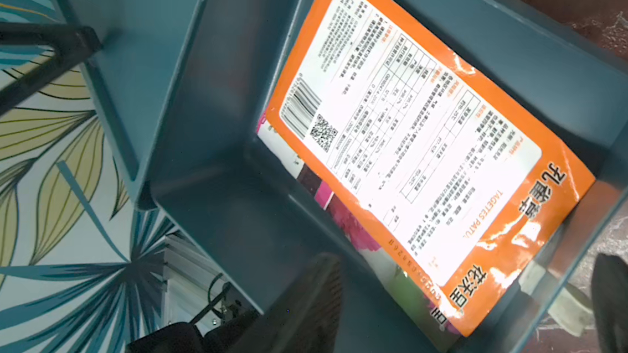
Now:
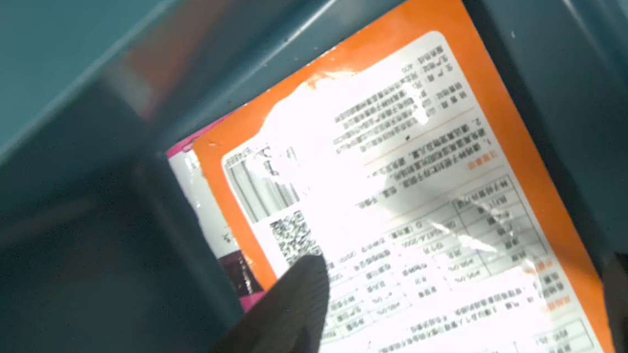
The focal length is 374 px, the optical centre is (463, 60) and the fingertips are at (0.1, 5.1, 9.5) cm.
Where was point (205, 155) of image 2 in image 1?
[271, 117]
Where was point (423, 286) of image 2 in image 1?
[391, 122]
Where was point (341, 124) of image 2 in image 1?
[321, 56]
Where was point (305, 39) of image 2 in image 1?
[296, 29]
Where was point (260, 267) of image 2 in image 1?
[316, 166]
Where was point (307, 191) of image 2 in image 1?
[319, 101]
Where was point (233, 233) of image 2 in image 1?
[298, 155]
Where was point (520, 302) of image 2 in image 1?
[437, 99]
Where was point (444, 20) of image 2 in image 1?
out of view
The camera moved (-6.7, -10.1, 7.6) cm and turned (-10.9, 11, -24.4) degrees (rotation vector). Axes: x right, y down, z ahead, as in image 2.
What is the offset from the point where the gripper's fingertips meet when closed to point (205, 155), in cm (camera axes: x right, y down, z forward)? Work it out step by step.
Same point in image 1: (271, 117)
Lens distortion: small
Corrected for the turn = (271, 117) rotated by (10.9, -11, 24.4) degrees = (176, -63)
Shift in y = -63 - 155 = -218 px
Pixels from centre = -63 - 60 = -123 px
Depth = (focal length × move down - pixels from centre × move ahead) / shift = (374 × (-10.1) - (-123) × 7.6) / (-218) = (-3777.4 - (-934.8)) / (-218) = -2842.6 / (-218) = 13.0 cm
Right of the camera ≈ -9.0 cm
Down from the camera ≈ 3.1 cm
From the fingertips = (right, down, depth) - fingertips = (-9.0, 3.1, 13.0) - (0.1, 5.1, 9.5) = (-9.1, -2.0, 3.5) cm
Would closing now pinch that exact spot? no
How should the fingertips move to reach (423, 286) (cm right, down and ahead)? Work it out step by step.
Same point in image 1: (391, 122)
Lens distortion: small
Corrected for the turn = (391, 122) rotated by (10.9, -11, 24.4) degrees = (310, 1)
Shift in y = 1 - 286 = -285 px
Pixels from centre = 1 - 60 = -59 px
Depth = (focal length × move down - pixels from centre × move ahead) / shift = (374 × (-10.1) - (-59) × 7.6) / (-285) = (-3777.4 - (-448.4)) / (-285) = -3329 / (-285) = 11.7 cm
Right of the camera ≈ -1.2 cm
Down from the camera ≈ 6.6 cm
From the fingertips = (right, down, depth) - fingertips = (-1.2, 6.6, 11.7) - (0.1, 5.1, 9.5) = (-1.3, 1.5, 2.2) cm
Would closing now pinch that exact spot? no
